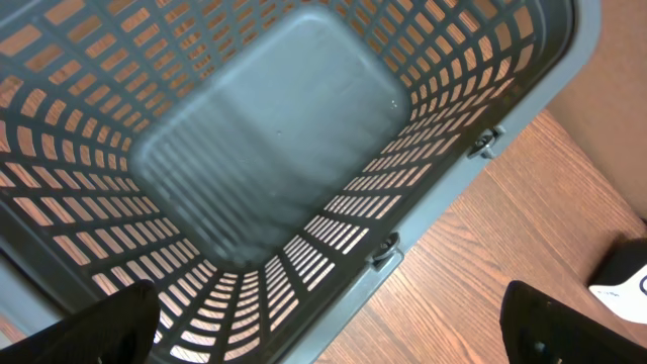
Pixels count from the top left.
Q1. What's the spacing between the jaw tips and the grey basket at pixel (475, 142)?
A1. 181 millimeters.

